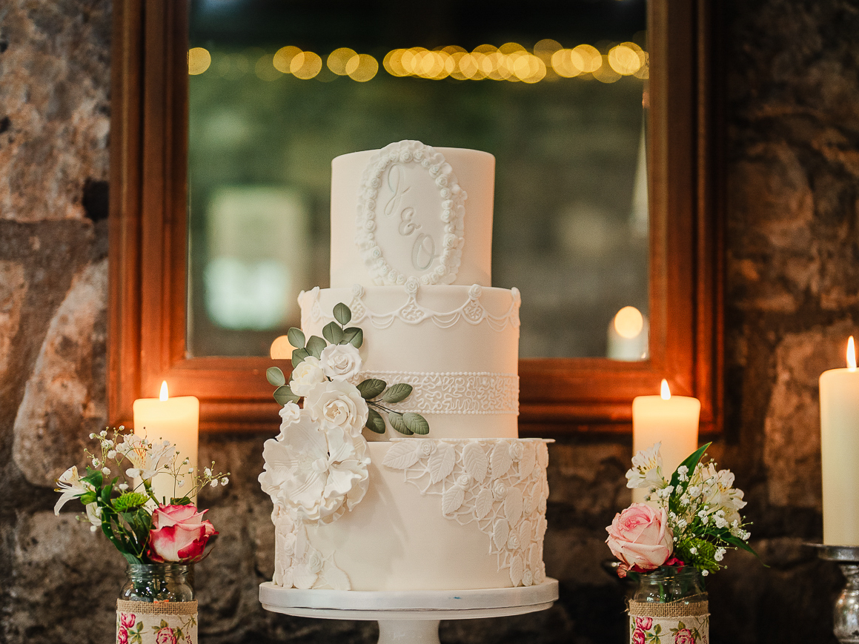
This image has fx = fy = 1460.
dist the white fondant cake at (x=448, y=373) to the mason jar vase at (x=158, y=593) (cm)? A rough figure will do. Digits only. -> 31
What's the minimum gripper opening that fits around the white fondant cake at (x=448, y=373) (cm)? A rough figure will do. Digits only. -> 20
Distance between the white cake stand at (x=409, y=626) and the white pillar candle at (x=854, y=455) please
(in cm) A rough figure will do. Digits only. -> 42
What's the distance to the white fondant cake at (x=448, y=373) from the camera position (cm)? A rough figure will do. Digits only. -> 128
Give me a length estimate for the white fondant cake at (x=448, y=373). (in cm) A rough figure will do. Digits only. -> 39
